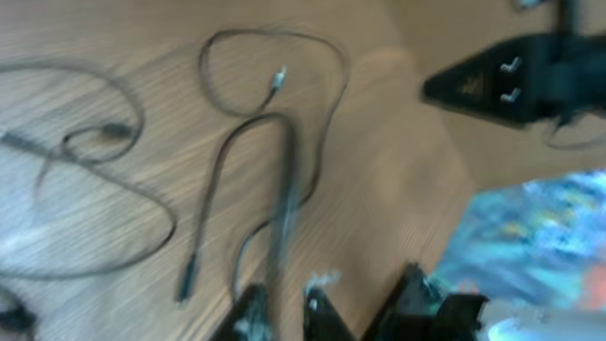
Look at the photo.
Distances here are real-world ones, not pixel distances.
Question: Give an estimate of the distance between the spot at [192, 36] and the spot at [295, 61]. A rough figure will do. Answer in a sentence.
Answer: Measured point to point, the spot at [192, 36] and the spot at [295, 61] are 19 cm apart.

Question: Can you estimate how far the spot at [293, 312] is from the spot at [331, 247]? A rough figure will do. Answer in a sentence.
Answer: Between the spot at [331, 247] and the spot at [293, 312], the distance is 12 cm.

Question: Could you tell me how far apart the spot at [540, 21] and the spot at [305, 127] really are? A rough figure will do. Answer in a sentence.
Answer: The distance separating the spot at [540, 21] and the spot at [305, 127] is roughly 54 cm.

